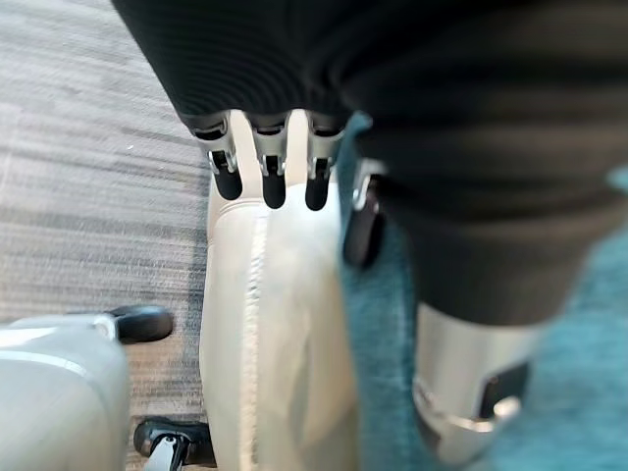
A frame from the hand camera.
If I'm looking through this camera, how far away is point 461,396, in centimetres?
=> 6.7
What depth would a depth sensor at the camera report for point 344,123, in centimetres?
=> 10.2
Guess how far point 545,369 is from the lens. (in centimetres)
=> 7.9
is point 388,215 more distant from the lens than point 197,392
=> Nope
